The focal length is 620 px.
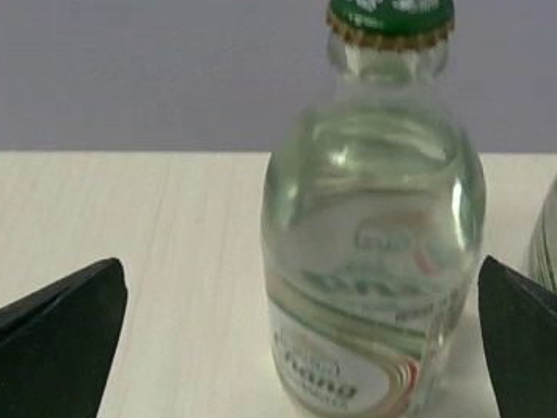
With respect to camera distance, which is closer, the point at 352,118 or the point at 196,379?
the point at 352,118

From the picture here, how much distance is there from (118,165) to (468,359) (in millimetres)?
207

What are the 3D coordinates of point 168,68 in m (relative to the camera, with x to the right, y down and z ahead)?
(-0.083, -0.107, 0.473)

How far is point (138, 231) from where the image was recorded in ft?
1.016

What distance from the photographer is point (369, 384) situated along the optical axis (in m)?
0.188

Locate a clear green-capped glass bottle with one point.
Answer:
(374, 249)

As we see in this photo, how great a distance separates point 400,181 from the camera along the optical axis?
0.154 meters

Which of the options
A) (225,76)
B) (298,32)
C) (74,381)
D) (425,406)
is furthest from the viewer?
(225,76)

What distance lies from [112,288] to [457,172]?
0.090 meters

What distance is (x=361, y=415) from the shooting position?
0.204 metres

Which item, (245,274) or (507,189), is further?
(507,189)

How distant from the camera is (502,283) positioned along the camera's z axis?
12.6 cm

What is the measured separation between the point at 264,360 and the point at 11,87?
1.161ft

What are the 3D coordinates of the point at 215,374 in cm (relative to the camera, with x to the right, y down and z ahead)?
(-2.5, 6.7, 25.5)

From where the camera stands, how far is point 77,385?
125 millimetres

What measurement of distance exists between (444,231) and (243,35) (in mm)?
325

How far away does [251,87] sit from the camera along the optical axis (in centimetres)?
47.8

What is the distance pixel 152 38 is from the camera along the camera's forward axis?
1.493 ft
